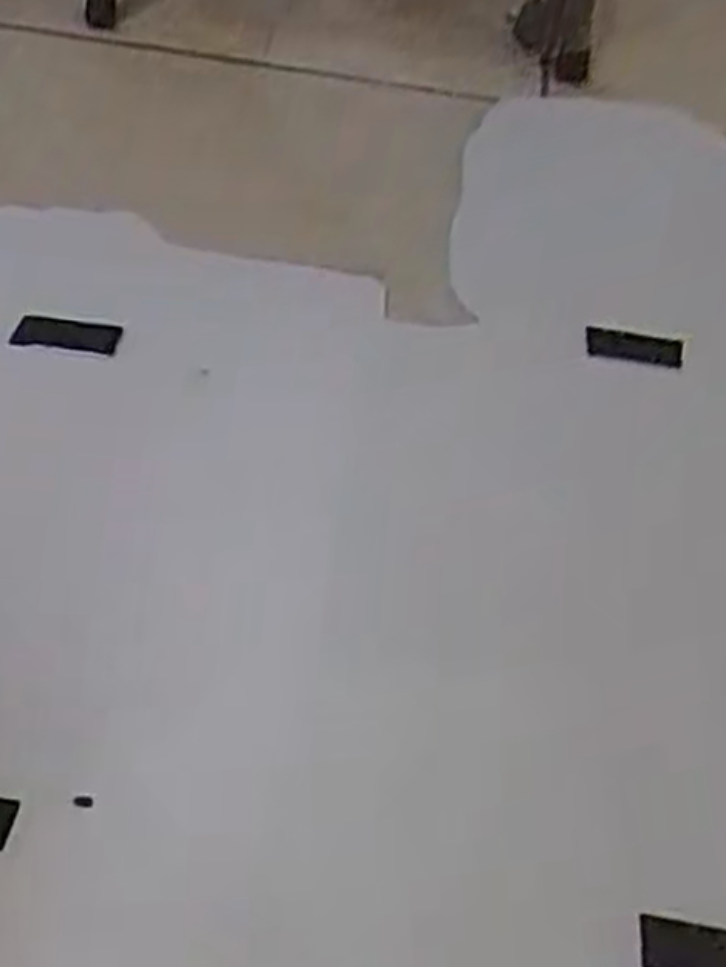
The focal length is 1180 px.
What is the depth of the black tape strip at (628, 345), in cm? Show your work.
Edge pixels: (585, 340), (683, 354)
Actual size ≈ 6.1 cm
Apparent size = sqrt((683 - 585)^2 + (354 - 340)^2) = 99 px
Depth = focal length * actual size / apparent size = 1180 * 6.1 / 99 = 72.7 cm
